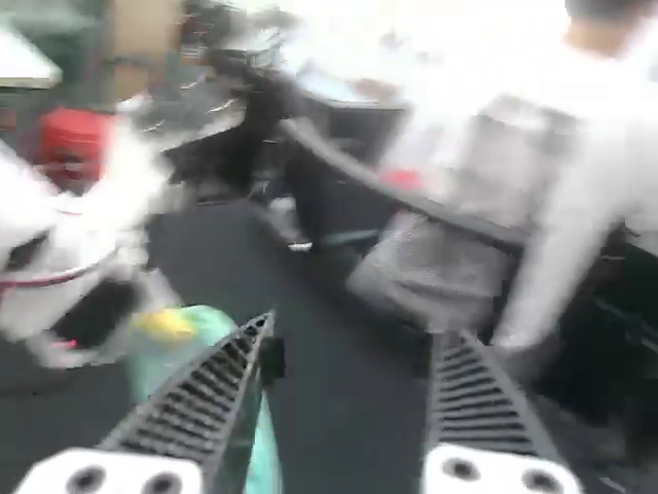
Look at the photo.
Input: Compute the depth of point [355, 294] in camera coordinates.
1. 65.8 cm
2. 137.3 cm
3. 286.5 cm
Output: 1.
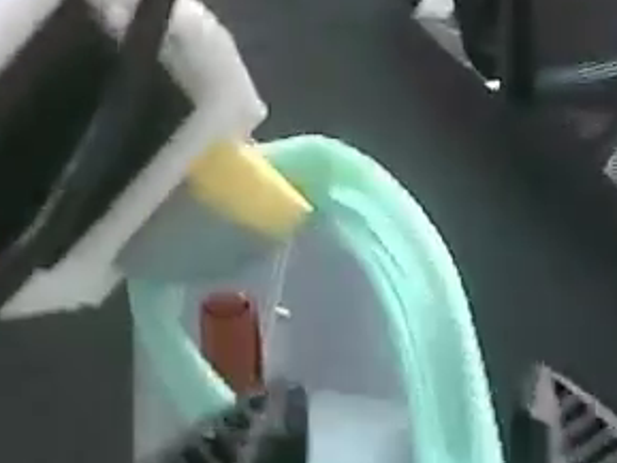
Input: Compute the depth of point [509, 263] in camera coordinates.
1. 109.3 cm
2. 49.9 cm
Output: 2.
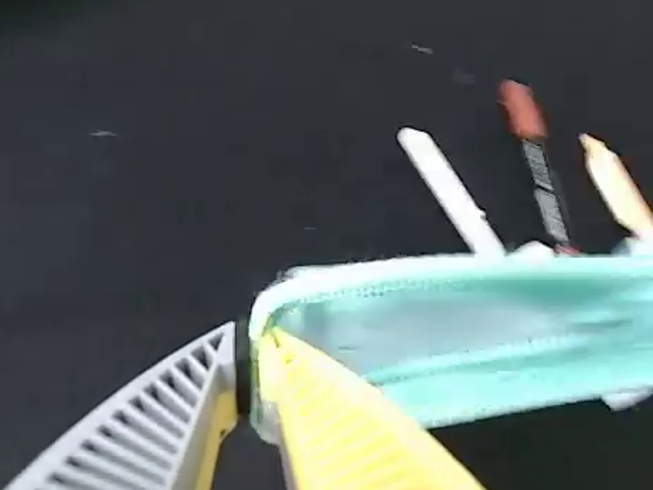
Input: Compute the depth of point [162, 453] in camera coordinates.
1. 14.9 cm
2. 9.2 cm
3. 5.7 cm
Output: 2.
